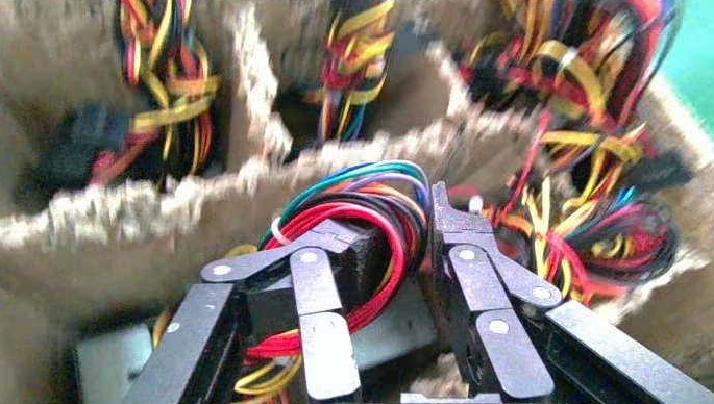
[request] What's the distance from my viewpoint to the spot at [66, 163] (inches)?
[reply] 7.6 in
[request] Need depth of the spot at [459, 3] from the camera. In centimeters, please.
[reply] 24.1 cm
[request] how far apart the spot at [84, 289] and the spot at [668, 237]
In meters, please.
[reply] 0.236 m
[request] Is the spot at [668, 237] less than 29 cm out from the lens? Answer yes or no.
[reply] Yes
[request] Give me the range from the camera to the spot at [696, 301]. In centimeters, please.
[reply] 19.6 cm
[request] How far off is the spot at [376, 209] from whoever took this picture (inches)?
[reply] 5.7 in
